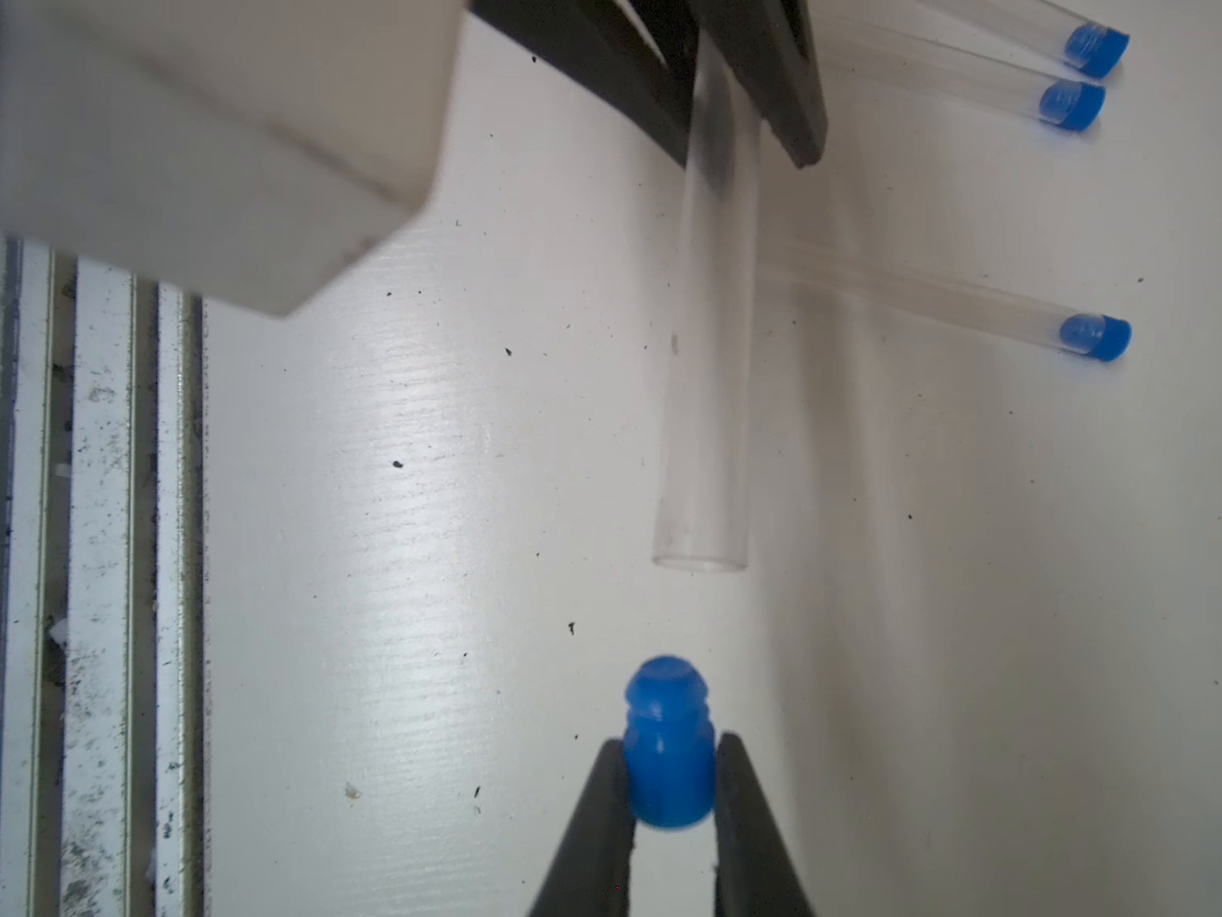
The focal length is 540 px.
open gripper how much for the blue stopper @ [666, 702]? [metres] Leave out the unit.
0.016
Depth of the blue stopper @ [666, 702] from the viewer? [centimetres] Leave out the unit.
8.9
